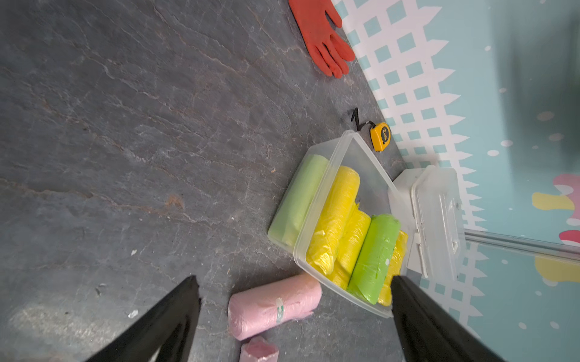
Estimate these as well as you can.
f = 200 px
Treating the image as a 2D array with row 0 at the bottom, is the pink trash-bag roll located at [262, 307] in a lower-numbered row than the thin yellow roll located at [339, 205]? yes
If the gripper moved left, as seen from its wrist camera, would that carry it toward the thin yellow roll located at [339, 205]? no
